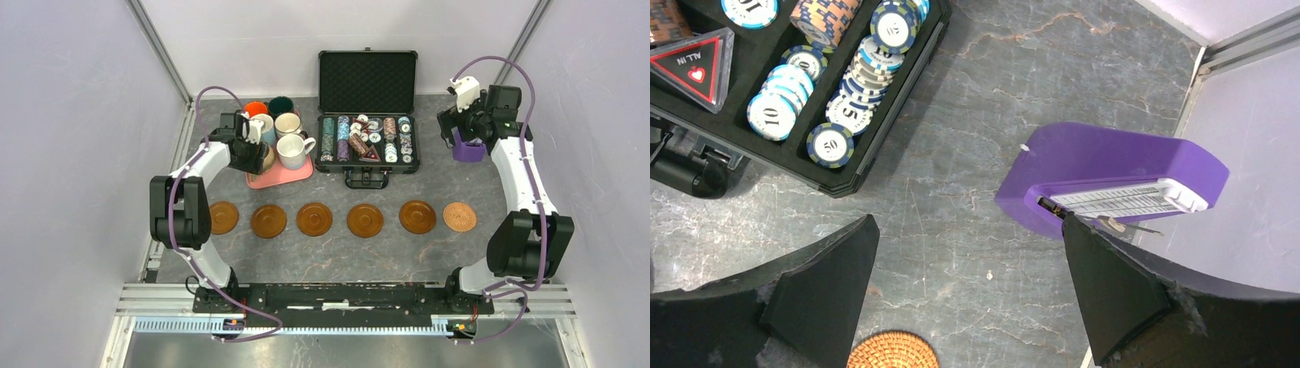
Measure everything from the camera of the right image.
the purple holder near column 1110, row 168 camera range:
224 millimeters
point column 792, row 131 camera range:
274 millimeters
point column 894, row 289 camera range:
340 millimeters
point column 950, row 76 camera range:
355 millimeters
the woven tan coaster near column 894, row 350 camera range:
334 millimeters
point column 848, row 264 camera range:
115 millimeters
